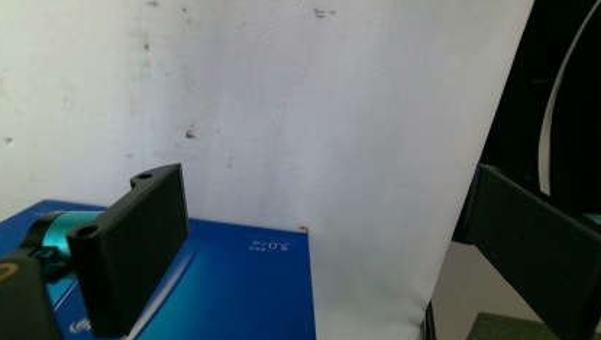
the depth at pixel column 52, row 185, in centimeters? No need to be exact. Around 28 centimeters.
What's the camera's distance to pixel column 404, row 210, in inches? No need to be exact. It's roughly 12 inches from the lens.
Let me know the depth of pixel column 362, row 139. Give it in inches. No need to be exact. It's 11 inches away.
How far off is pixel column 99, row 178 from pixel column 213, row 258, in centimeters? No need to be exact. Around 14 centimeters, point to point.
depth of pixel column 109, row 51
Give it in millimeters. About 246 millimeters.
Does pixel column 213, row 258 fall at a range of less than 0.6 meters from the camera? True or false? True
